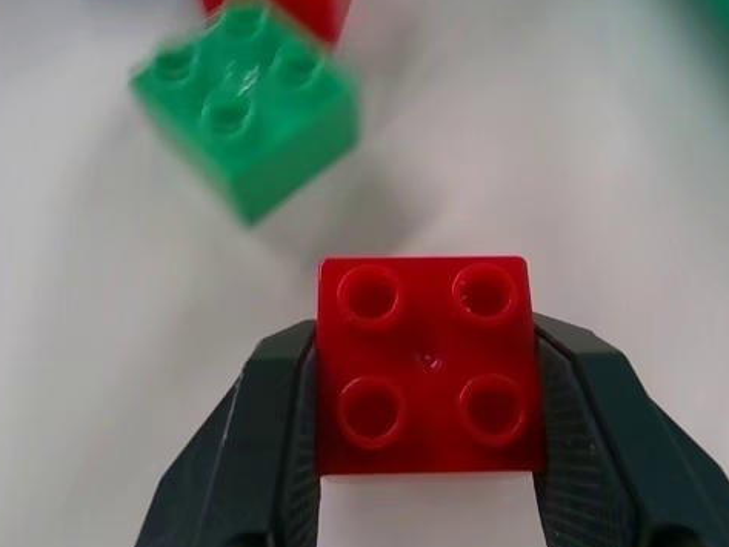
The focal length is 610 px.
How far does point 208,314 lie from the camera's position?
0.122 metres

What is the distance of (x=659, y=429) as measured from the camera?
64mm

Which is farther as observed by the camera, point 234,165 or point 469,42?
point 469,42

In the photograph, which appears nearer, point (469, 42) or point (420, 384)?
point (420, 384)

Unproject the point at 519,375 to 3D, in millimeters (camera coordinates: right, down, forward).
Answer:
(21, 14, 83)

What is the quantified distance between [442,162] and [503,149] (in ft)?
0.045

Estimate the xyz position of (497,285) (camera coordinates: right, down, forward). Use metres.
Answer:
(0.020, 0.002, 0.089)

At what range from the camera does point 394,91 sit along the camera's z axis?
0.456ft

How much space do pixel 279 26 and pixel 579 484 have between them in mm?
100

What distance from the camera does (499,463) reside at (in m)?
0.079

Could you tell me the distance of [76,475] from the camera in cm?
11.1

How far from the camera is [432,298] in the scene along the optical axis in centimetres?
8.8

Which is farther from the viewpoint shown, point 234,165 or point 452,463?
point 234,165

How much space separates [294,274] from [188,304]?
2.2cm

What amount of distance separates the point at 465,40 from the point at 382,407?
0.098 metres

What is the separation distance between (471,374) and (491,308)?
0.035 ft

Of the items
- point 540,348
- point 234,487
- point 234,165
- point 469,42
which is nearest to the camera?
point 234,487

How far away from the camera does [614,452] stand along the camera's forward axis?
0.061 metres

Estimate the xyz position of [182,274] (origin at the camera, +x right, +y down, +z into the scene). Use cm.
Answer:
(-3.7, 0.0, 12.6)

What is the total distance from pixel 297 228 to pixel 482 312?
54 millimetres

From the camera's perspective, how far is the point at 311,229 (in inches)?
5.07

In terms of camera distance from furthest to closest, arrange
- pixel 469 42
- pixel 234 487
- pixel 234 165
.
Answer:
pixel 469 42
pixel 234 165
pixel 234 487

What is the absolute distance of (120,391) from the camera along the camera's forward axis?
4.60 inches
